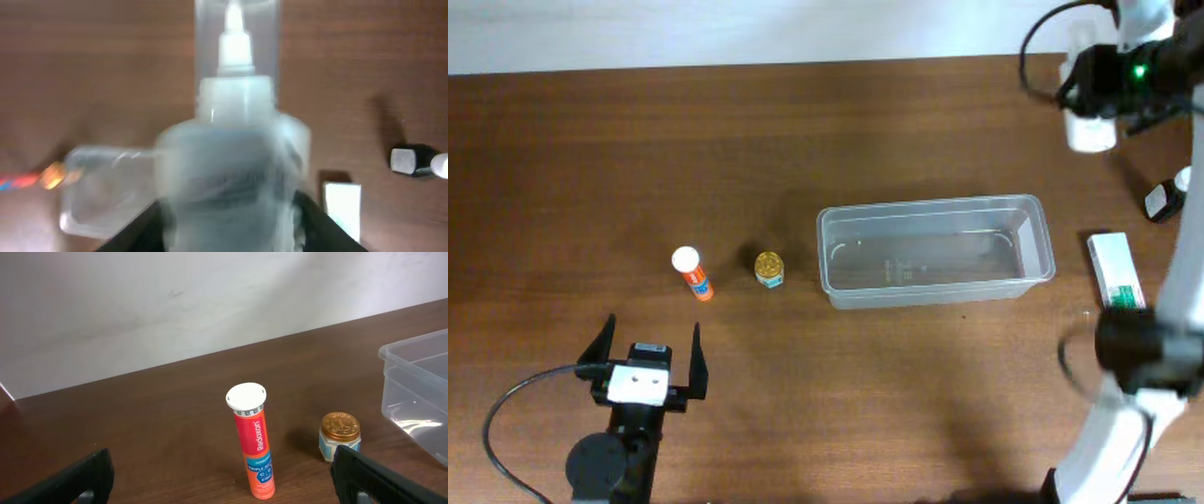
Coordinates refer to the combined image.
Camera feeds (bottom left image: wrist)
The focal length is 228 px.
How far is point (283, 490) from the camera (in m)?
0.252
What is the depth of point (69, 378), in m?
0.614
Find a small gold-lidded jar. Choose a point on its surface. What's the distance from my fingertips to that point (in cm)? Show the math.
Where the fingertips would meet: at (223, 458), depth ~ 9.5 cm
Small gold-lidded jar: at (338, 435), depth ~ 23.7 cm
Ahead = object depth - fingertip depth = 23.7 - 9.5 = 14.2 cm
Right of the fingertips ~ 12.0 cm
Down from the fingertips ~ 2.6 cm
Straight-line distance = sqrt(ahead**2 + right**2 + down**2) = sqrt(14.2**2 + 12.0**2 + 2.6**2) = 18.8 cm
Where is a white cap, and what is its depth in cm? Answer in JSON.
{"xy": [246, 396], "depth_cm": 18.0}
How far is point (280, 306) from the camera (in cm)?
58.4
